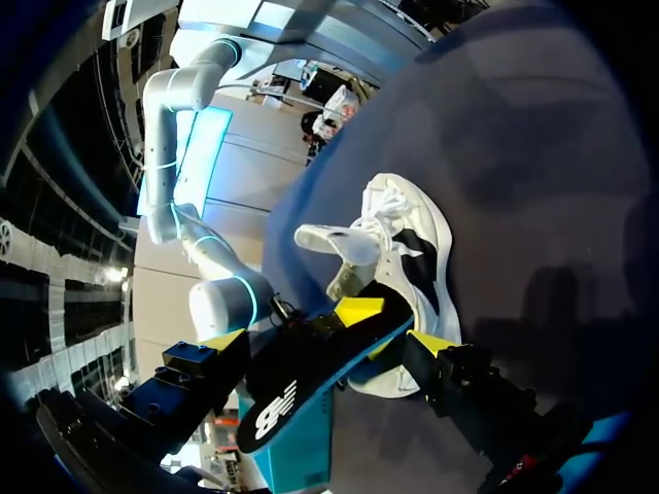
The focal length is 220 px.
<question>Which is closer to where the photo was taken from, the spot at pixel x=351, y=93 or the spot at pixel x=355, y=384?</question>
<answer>It's the spot at pixel x=355, y=384.</answer>
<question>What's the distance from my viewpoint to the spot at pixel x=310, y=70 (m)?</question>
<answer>1.98m.</answer>
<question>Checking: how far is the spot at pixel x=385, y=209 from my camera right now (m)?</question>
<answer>0.23m, roughly.</answer>
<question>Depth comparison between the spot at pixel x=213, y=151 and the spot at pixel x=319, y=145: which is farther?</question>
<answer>The spot at pixel x=319, y=145.</answer>
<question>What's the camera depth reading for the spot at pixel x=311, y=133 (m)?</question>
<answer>That's 2.49m.</answer>
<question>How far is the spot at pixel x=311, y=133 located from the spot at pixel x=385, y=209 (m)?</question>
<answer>Roughly 2.71m.</answer>
